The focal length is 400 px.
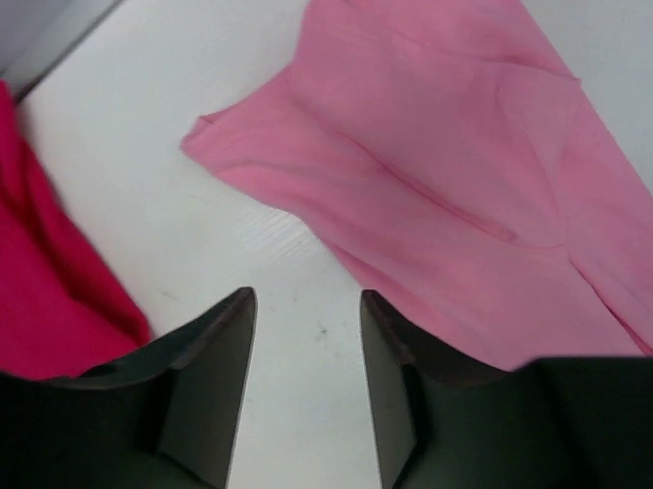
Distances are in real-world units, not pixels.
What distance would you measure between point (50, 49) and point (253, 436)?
0.35 metres

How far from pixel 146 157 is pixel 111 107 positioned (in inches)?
1.76

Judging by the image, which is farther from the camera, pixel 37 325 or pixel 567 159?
pixel 37 325

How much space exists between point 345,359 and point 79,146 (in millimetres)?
272

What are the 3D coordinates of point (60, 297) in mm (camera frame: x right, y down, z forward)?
(-199, 36, 300)

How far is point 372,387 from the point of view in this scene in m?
0.12

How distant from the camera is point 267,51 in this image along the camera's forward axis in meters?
0.27

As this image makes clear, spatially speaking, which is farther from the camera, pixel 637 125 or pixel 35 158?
pixel 35 158

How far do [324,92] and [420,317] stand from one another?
178 millimetres

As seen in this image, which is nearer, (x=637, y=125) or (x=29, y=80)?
(x=637, y=125)

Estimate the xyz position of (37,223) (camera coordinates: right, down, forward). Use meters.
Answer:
(-0.223, -0.021, 0.308)

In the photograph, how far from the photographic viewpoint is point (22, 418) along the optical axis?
0.04 m

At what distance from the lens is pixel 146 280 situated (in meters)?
0.33

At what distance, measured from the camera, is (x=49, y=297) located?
30.1cm

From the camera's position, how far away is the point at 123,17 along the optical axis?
0.28m

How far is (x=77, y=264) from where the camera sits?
315 mm

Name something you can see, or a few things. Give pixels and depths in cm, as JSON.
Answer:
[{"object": "folded red t-shirt", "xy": [46, 265], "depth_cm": 29.8}]

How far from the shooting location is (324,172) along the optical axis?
287 mm
